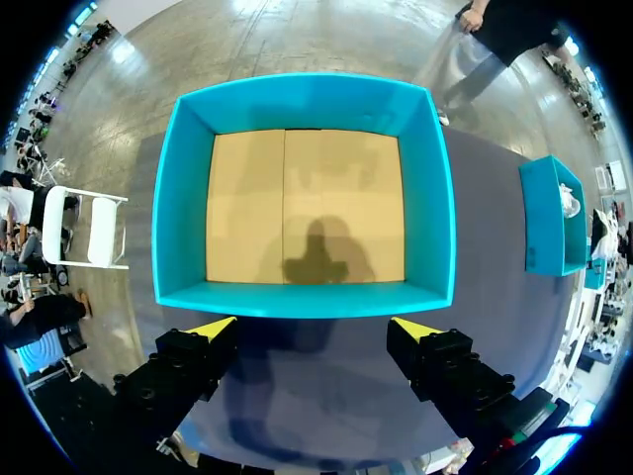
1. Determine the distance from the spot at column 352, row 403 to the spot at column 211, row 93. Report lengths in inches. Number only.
24.4
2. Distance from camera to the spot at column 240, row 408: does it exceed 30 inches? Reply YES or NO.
NO
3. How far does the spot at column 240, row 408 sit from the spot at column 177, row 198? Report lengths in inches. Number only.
17.9
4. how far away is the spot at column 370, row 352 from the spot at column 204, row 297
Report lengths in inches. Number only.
11.9
